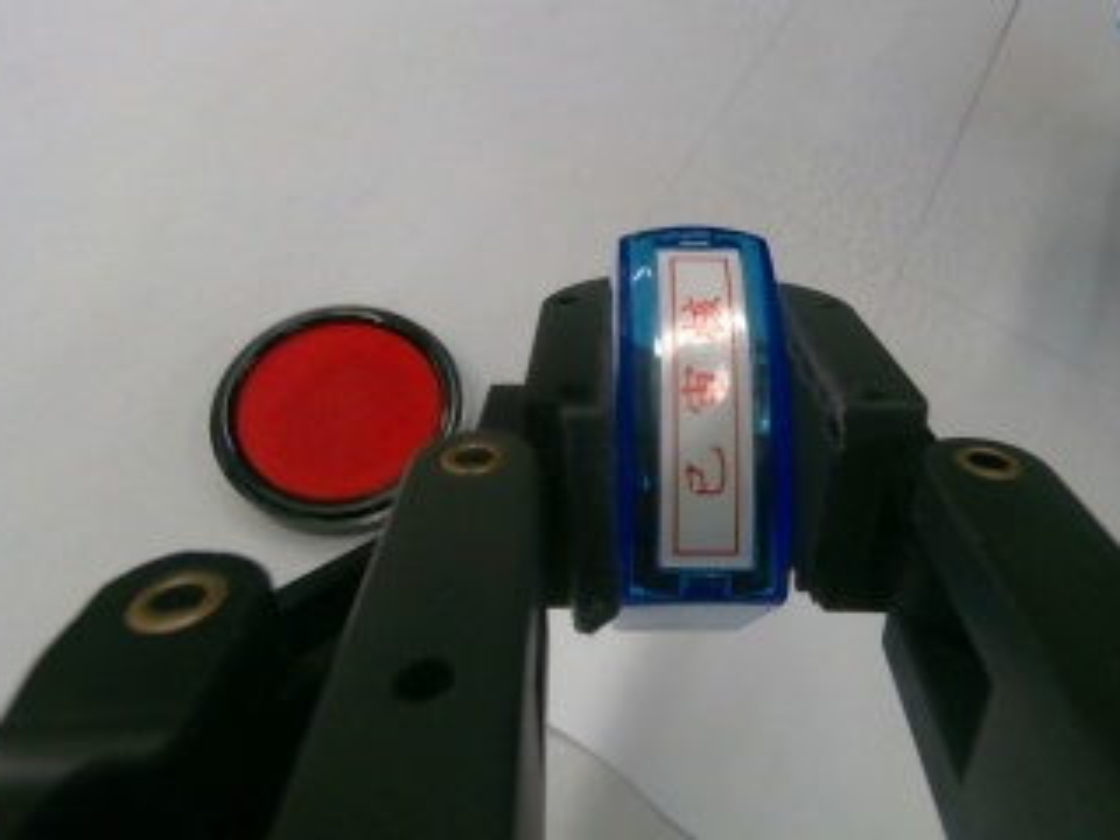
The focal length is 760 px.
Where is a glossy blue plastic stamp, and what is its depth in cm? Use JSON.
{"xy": [701, 334], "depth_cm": 9.8}
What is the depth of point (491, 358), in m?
0.238
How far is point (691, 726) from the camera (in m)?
0.197
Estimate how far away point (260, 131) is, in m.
0.265
